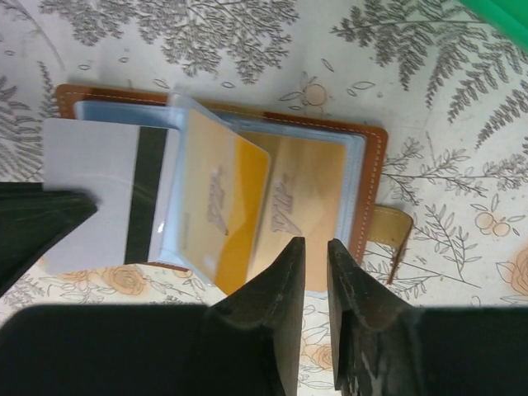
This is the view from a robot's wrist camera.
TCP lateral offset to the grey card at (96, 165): left by 9.9 centimeters
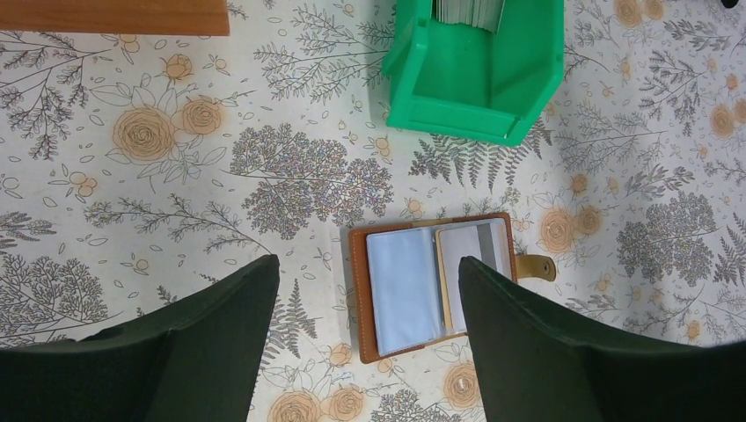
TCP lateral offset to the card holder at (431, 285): right by 4.9 centimeters
